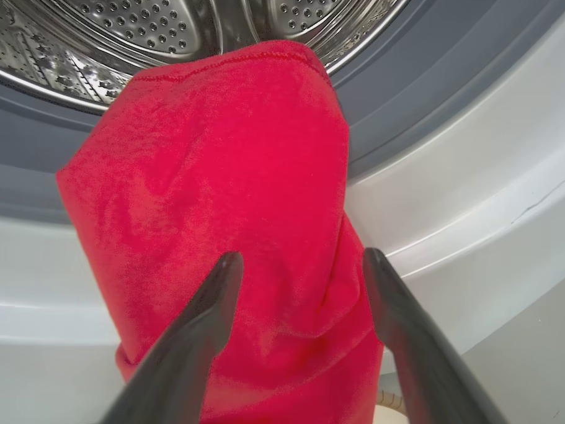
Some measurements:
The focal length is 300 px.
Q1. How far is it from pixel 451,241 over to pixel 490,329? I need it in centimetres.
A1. 15.5

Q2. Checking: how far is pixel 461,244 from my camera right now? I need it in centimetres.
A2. 17.6

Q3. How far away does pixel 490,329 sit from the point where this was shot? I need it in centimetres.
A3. 26.1

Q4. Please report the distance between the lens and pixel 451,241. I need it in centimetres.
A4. 17.8

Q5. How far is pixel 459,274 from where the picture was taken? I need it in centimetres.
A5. 18.6

